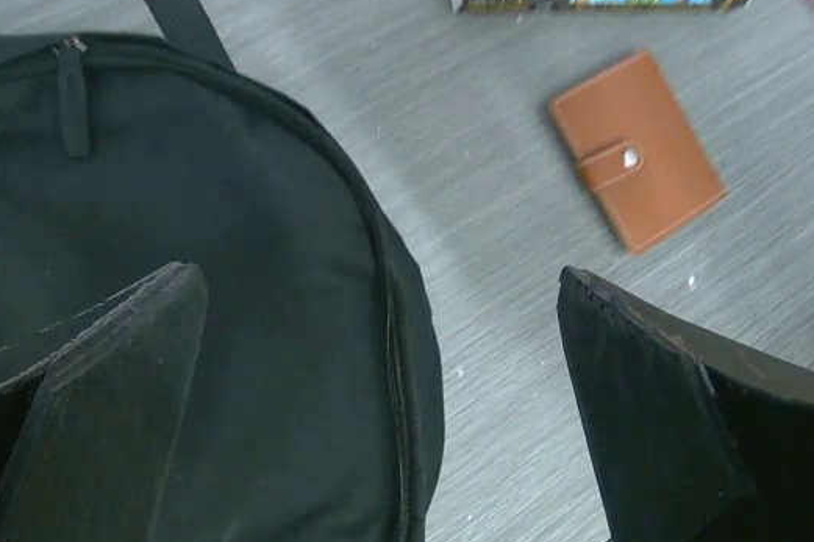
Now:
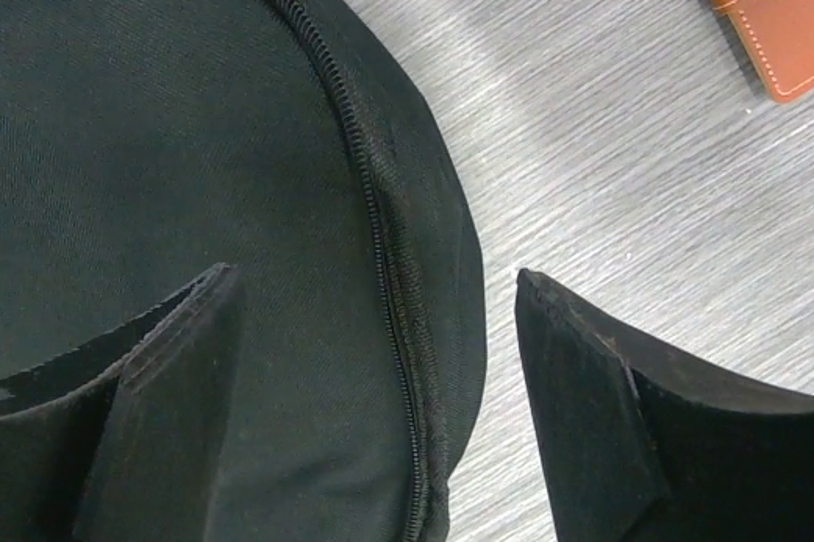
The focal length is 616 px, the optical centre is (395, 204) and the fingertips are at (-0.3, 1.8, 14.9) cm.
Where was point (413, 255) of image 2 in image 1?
[407, 328]
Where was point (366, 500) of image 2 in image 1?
[358, 535]
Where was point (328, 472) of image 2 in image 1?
[328, 515]
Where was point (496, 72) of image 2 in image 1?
[448, 224]
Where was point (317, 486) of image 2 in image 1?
[318, 526]
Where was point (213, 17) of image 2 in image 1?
[293, 170]
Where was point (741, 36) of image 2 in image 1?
[606, 210]
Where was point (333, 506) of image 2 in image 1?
out of view
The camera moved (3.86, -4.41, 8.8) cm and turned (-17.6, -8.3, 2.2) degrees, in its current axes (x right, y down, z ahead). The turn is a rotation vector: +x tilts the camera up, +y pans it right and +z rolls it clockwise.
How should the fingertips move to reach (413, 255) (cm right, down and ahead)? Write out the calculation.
In image 1: (407, 328)
Lens distortion: small
With the camera's turn undone = (407, 328) rotated by (17.6, 8.3, -2.2) degrees = (498, 135)
Parallax in y = 135 − 255 = -120 px
Pixels from centre = 135 − 204 = -69 px
Depth = (focal length × move down − pixels from centre × move ahead) / parallax = (616 × (-4.41) − (-69) × 8.8) / (-120) = (-2716.56 − (-607.2)) / (-120) = -2109.36 / (-120) = 17.6 cm
Right of the camera = (x − centre x) × depth / focal length = (413 − 395) × 17.6 / 616 = 0.5 cm
Down from the camera = (y − centre y) × depth / focal length = (255 − 204) × 17.6 / 616 = 1.5 cm
Offset = (right, down, depth) − fingertips = (0.5, 1.5, 17.6) − (-0.3, 1.8, 14.9) = (0.8, -0.3, 2.7) cm
Is that point where the fingertips would close? no
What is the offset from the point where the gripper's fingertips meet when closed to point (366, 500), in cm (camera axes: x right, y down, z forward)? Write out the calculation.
In image 1: (358, 535)
Lens distortion: small
With the camera's turn undone = (358, 535) rotated by (17.6, 8.3, -2.2) degrees = (455, 320)
Parallax in y = 320 − 500 = -180 px
Pixels from centre = 320 − 204 = 116 px
Depth = (focal length × move down − pixels from centre × move ahead) / parallax = (616 × (-4.41) − 116 × 8.8) / (-180) = (-2716.56 − 1020.8) / (-180) = -3737.36 / (-180) = 20.8 cm
Right of the camera = (x − centre x) × depth / focal length = (366 − 395) × 20.8 / 616 = -1.0 cm
Down from the camera = (y − centre y) × depth / focal length = (500 − 204) × 20.8 / 616 = 10.0 cm
Offset = (right, down, depth) − fingertips = (-1.0, 10.0, 20.8) − (-0.3, 1.8, 14.9) = (-0.7, 8.2, 5.9) cm
Is that point where the fingertips would close? no
